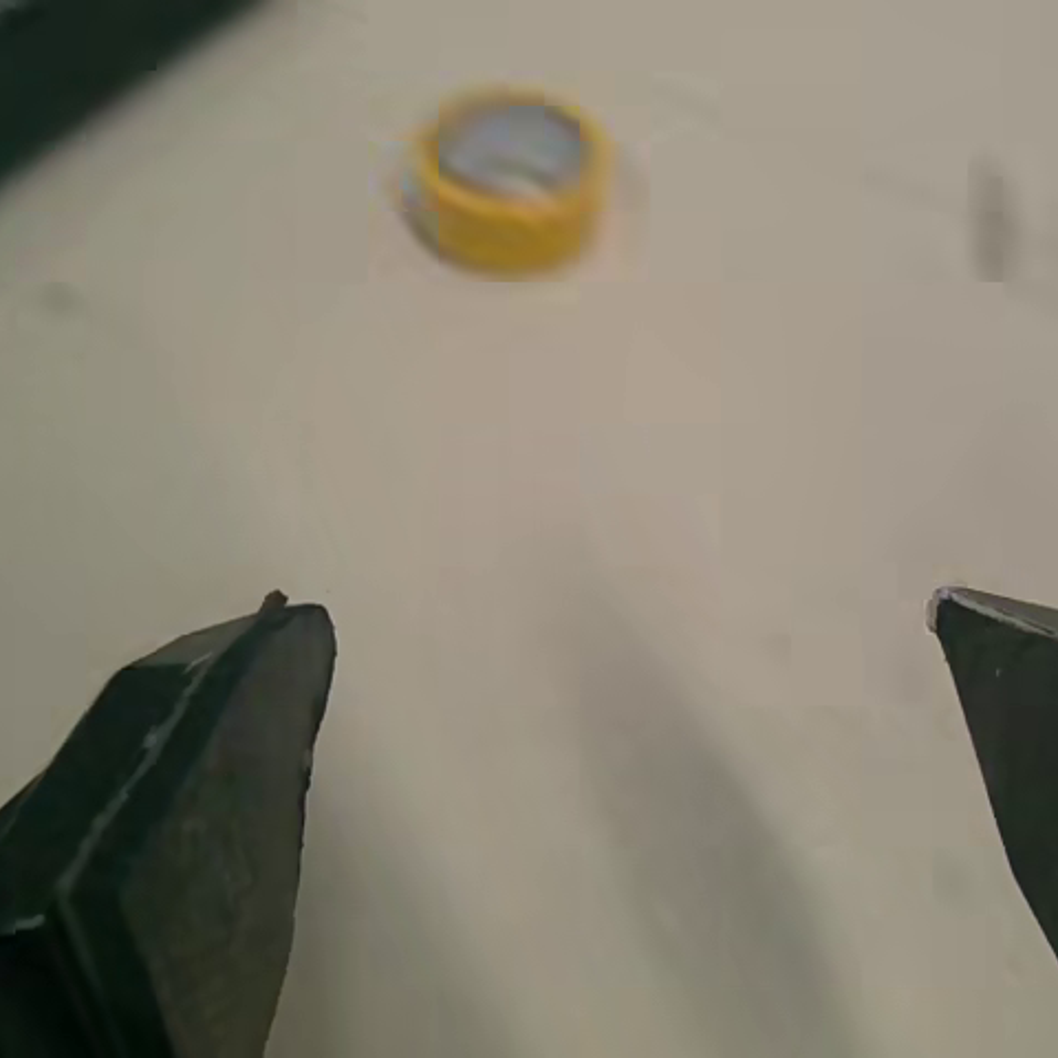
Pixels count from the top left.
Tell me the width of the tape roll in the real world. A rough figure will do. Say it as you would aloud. four centimetres
